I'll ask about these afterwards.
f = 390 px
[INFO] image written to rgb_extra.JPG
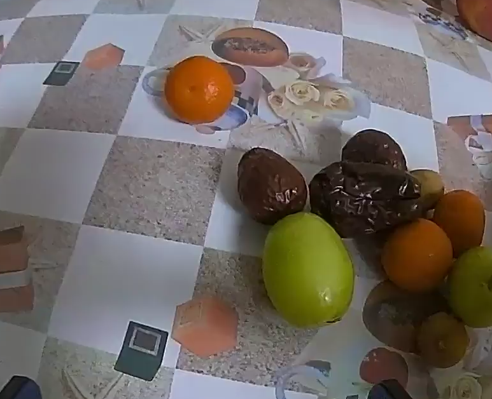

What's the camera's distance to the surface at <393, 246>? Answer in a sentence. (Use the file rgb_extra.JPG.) That's 0.173 metres.
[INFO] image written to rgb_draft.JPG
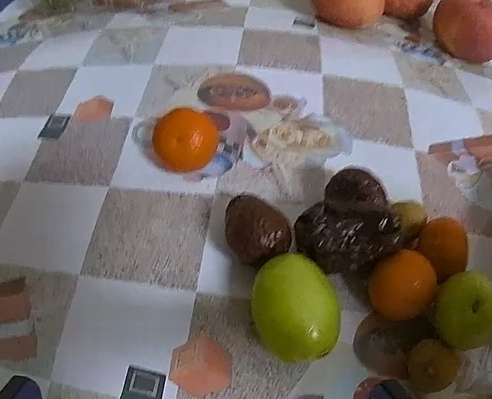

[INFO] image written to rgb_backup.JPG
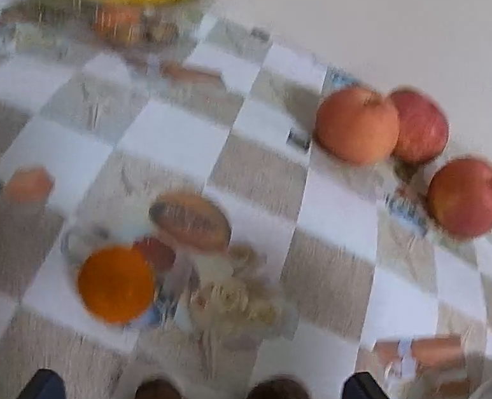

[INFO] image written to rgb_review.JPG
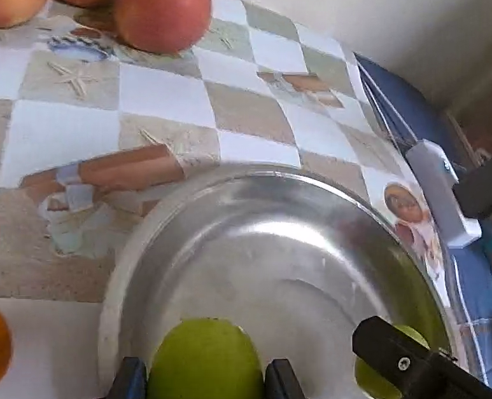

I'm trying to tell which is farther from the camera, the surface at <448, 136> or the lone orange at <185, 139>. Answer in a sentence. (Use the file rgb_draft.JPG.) My answer is the surface at <448, 136>.
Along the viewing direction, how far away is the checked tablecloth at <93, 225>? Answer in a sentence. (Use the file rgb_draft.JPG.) The depth is 0.219 metres.
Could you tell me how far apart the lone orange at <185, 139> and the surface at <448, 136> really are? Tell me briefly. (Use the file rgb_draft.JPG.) 0.195 metres or so.
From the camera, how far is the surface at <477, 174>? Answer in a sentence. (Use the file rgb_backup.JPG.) I'd estimate 0.313 metres.
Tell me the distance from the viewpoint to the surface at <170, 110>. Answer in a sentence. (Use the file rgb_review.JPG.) The depth is 0.257 metres.
